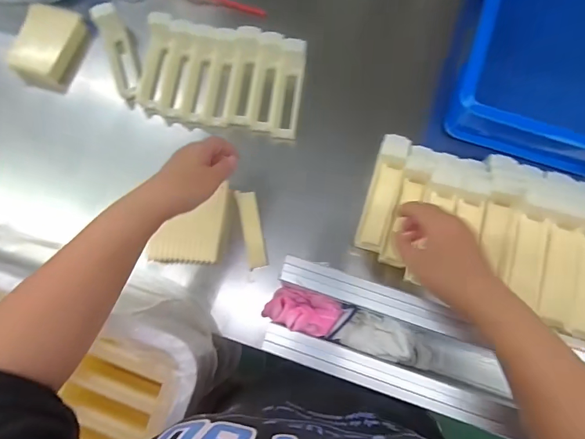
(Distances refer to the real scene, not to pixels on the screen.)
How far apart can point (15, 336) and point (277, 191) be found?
517 mm

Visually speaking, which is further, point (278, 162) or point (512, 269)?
point (278, 162)

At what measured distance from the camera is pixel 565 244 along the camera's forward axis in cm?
44.1

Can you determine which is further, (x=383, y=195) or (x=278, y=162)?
(x=278, y=162)

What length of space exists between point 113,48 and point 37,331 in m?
0.490

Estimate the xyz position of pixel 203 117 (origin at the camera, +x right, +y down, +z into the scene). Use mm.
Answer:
(-136, -157, 576)

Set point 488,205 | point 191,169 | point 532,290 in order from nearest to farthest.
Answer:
point 191,169 < point 532,290 < point 488,205

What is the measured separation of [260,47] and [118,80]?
0.758 ft

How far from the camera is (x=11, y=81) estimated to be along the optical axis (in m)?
0.576

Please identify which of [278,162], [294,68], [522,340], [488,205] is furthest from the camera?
[278,162]

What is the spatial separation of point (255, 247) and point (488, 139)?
1.235 ft

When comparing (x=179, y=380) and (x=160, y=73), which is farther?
(x=160, y=73)

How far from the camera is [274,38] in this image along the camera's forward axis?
1.870 feet

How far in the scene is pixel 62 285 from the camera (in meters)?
0.301

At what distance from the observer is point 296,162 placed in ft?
2.457

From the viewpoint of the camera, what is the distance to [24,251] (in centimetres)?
51.4

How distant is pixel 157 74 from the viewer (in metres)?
0.608

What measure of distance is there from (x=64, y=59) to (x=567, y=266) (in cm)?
77.9

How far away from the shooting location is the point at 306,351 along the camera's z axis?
0.402 meters

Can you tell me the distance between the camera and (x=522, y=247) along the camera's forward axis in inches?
17.47

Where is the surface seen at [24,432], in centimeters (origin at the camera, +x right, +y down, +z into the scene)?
(-16.0, 12.7, 22.6)

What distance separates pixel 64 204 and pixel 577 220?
706 millimetres

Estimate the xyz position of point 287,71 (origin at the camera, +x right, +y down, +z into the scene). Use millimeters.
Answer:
(-8, -233, 591)
